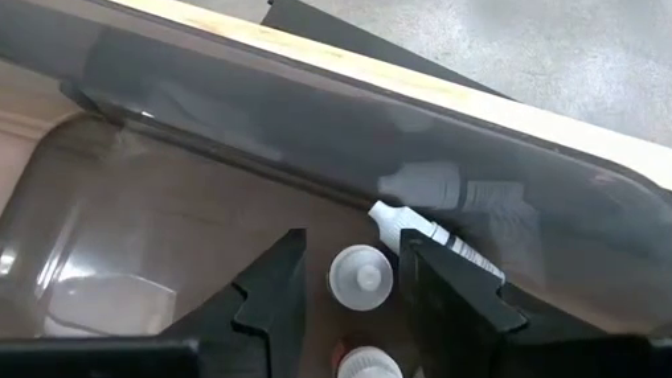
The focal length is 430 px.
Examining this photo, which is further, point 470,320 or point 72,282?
point 72,282

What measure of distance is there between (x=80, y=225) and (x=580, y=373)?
15.9cm

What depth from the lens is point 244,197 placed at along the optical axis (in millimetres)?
156

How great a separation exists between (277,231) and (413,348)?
0.203ft

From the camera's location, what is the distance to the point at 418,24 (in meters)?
1.12

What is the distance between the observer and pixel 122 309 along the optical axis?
147mm

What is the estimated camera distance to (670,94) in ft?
3.65

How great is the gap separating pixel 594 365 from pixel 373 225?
0.374ft

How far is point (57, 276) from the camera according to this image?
14.8cm

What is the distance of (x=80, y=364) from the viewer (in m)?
0.04

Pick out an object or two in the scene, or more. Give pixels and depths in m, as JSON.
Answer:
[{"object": "white-capped small bottle", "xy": [359, 272], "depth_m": 0.113}]

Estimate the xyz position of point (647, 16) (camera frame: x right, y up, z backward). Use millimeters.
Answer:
(828, 460, -1149)

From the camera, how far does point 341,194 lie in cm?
15.7

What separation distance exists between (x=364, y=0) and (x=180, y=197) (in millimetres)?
1103

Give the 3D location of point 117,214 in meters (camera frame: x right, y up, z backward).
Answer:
(-0.080, -0.009, -0.153)

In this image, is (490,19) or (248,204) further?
(490,19)

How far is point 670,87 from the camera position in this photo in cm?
111.5

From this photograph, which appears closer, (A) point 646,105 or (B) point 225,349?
(B) point 225,349
